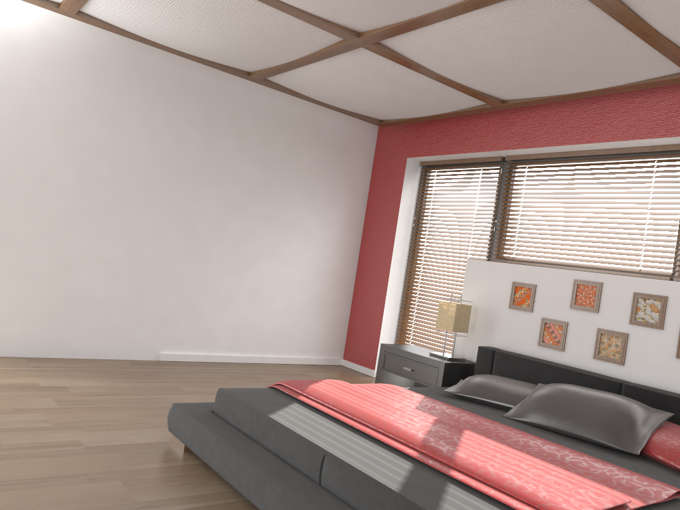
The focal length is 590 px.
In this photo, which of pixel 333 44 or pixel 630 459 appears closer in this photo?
pixel 630 459

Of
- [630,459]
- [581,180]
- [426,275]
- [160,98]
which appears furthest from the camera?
[426,275]

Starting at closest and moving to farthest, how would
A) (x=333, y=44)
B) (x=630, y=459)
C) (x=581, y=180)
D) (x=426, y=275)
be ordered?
1. (x=630, y=459)
2. (x=333, y=44)
3. (x=581, y=180)
4. (x=426, y=275)

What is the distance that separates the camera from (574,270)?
3.98m

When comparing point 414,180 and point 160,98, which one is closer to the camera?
point 160,98

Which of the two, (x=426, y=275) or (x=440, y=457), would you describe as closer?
(x=440, y=457)

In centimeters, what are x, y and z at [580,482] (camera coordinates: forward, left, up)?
(209, -86, -81)

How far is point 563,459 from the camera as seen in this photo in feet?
8.01

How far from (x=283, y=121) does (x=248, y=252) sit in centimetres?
123

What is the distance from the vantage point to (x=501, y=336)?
14.3 ft

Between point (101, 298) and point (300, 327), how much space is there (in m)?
1.86

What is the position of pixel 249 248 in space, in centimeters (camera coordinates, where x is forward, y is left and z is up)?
(523, 81, 6)

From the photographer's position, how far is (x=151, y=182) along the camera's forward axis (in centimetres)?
467

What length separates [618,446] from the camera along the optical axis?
277 centimetres

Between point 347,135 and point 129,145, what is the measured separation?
6.97 feet

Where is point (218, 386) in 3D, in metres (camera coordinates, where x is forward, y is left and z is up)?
(4.23, 0.87, -0.95)

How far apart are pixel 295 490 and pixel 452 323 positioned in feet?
8.27

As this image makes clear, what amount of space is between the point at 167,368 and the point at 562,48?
11.5 ft

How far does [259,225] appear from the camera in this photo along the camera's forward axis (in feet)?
17.3

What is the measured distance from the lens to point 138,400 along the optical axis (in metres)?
3.56

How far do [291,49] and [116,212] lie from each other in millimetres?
1847

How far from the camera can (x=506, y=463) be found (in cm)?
219

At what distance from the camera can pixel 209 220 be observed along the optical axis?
196 inches
